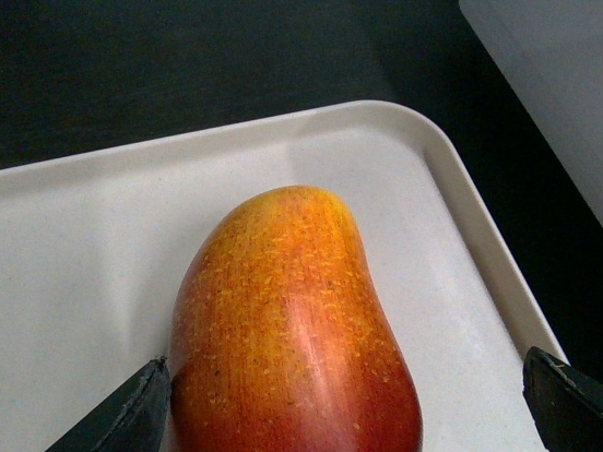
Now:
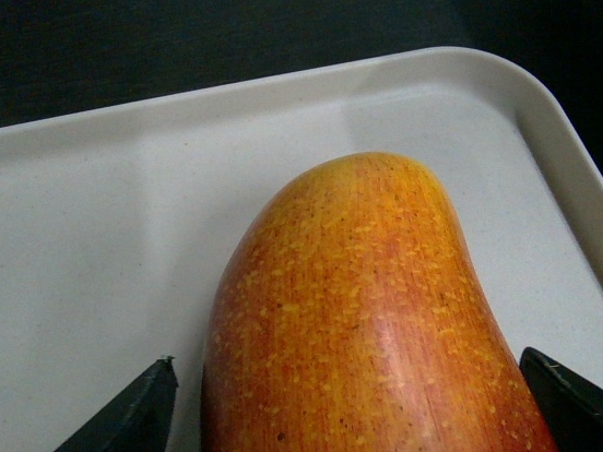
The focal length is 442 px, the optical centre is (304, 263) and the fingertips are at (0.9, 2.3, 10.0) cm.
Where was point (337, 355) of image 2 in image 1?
[254, 320]
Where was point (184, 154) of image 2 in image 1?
[158, 187]
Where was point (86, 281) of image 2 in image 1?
[79, 289]
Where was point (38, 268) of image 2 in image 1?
[39, 280]
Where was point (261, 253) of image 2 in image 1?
[209, 258]
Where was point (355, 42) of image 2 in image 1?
[298, 94]
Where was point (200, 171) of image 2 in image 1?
[172, 200]
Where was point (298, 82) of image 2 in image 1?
[249, 129]
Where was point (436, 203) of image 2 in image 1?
[335, 221]
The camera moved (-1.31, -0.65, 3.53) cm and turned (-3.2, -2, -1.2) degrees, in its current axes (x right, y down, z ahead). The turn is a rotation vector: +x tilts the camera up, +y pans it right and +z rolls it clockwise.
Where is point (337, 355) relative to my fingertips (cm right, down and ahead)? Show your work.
In image 1: (254, 320)
Lens distortion: small
Corrected for the turn = (254, 320) rotated by (3.2, 2, 1.2) degrees = (269, 294)
Disparity in x = 269 - 337 = -68 px
Pixels from centre = 269 - 304 = -35 px
Depth = (focal length · move right - pixels from centre · move ahead) / disparity = (442 · (-1.31) - (-35) · 3.53) / (-68) = (-579.02 - (-123.55)) / (-68) = -455.47 / (-68) = 6.7 cm
Right of the camera = (x - centre x) · depth / focal length = (337 - 304) · 6.7 / 442 = 0.5 cm
Down from the camera = (y - centre y) · depth / focal length = (355 - 263) · 6.7 / 442 = 1.4 cm
From the fingertips = (right, down, depth) - fingertips = (0.5, 1.4, 6.7) - (0.9, 2.3, 10.0) = (-0.4, -0.9, -3.3) cm
Is that point where the fingertips would close? no
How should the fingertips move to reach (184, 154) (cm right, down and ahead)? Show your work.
In image 1: (158, 187)
Lens distortion: small
Corrected for the turn = (158, 187) rotated by (3.2, 2, 1.2) degrees = (175, 159)
Disparity in x = 175 - 184 = -9 px, too small to triangulate
Depth by eye ≈ 14.5 cm
Right of the camera = (x - centre x) · depth / focal length = (184 - 304) · 14.5 / 442 = -3.9 cm
Down from the camera = (y - centre y) · depth / focal length = (154 - 263) · 14.5 / 442 = -3.6 cm
From the fingertips = (right, down, depth) - fingertips = (-3.9, -3.6, 14.5) - (0.9, 2.3, 10.0) = (-4.8, -5.9, 4.5) cm
Is that point where the fingertips would close? no
